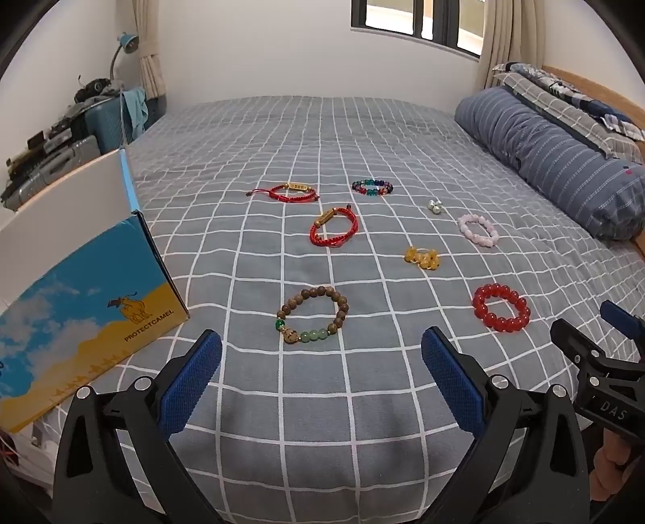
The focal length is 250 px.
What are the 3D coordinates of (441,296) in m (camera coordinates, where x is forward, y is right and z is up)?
(0.222, 0.119, -0.032)

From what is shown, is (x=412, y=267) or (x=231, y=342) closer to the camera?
(x=231, y=342)

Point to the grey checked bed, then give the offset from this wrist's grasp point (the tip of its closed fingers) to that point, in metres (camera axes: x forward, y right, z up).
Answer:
(322,402), offset (0.023, 0.002, -0.062)

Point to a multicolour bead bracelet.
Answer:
[372,187]

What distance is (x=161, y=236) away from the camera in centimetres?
27.7

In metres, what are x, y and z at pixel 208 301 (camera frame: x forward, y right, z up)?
(0.209, -0.103, -0.034)

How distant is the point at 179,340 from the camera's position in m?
0.178

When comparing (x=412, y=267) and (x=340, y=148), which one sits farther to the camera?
(x=340, y=148)

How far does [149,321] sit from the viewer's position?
0.164 m

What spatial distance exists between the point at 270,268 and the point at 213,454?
177mm

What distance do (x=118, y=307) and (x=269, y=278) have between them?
142mm

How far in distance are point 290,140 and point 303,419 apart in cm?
65.4

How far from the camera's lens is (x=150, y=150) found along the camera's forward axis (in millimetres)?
622

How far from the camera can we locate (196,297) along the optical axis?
0.212 meters

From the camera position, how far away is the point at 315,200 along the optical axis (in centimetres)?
34.7

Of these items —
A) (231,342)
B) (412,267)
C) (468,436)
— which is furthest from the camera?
(412,267)

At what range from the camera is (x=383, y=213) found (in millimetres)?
322

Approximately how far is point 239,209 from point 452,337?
29.6cm

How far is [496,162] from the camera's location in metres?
0.651
